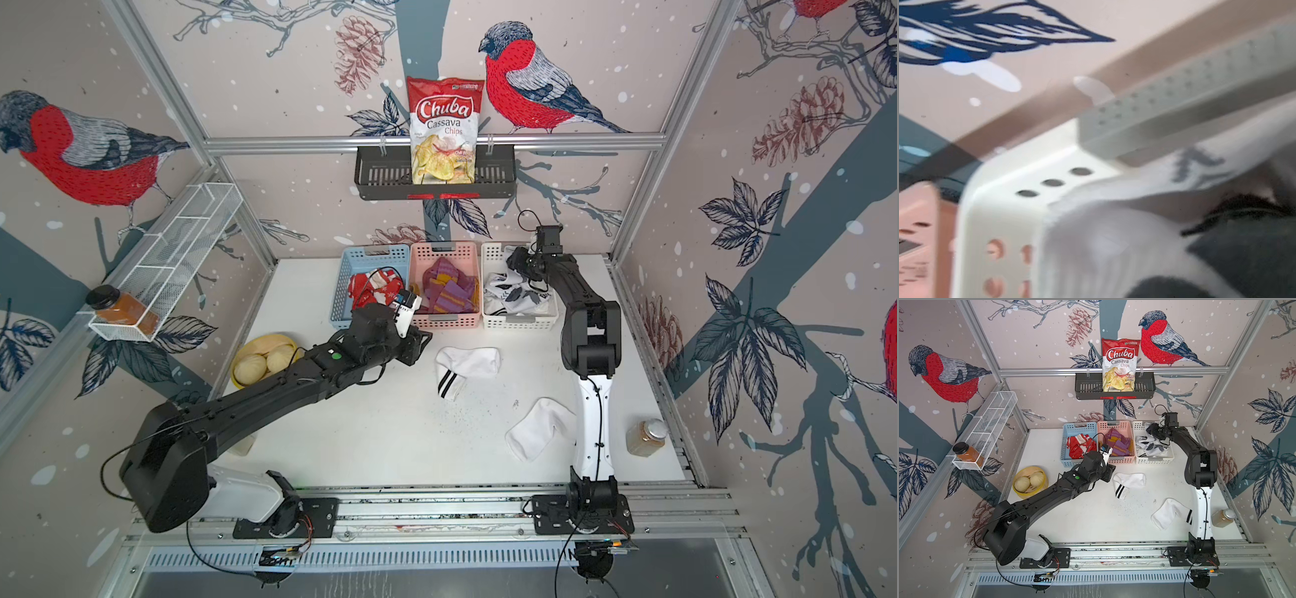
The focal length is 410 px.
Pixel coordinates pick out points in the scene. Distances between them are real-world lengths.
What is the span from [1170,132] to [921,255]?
19.6 cm

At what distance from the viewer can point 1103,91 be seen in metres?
0.252

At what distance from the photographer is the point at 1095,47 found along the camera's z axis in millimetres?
230

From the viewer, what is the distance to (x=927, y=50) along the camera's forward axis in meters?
0.244

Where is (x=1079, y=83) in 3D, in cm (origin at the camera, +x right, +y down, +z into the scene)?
(-0.7, -3.2, 25.0)

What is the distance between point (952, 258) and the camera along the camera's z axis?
18.6 cm

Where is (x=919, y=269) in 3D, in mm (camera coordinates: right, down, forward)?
(-113, 75, 289)

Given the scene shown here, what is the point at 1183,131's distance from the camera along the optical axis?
13.0 centimetres

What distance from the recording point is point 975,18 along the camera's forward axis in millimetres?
225

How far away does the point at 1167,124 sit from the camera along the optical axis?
0.423 ft

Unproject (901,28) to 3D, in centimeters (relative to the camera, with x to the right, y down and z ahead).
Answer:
(-9.0, -5.1, 23.4)

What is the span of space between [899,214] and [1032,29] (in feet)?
0.345

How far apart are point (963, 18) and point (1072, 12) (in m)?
0.052

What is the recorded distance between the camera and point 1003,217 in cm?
18.2

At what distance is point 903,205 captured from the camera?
21.4cm
